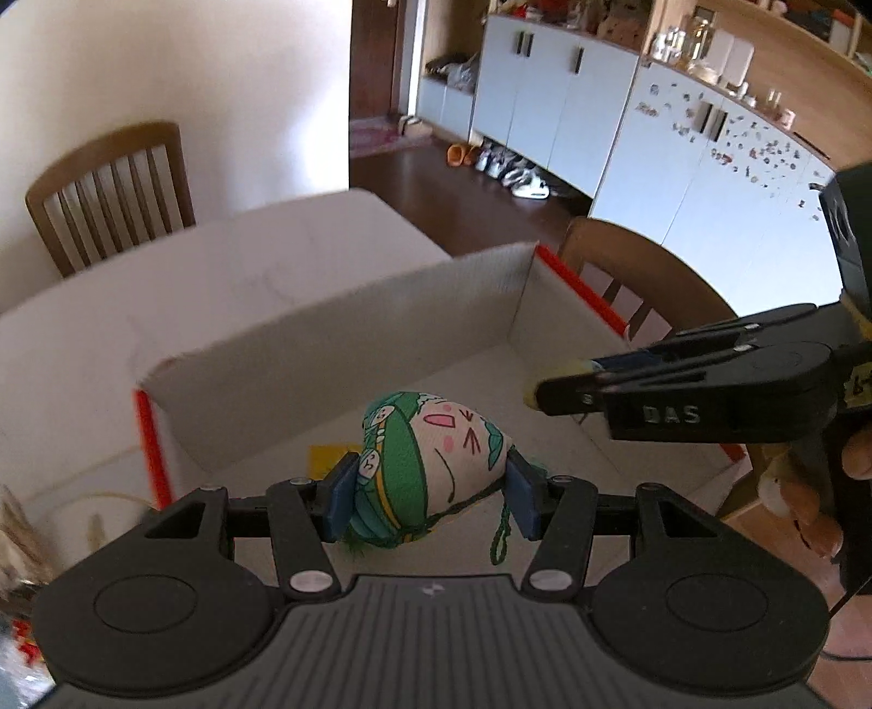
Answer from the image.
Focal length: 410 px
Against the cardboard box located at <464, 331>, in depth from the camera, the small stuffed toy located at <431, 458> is closer.
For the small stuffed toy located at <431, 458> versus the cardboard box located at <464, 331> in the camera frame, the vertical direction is down.
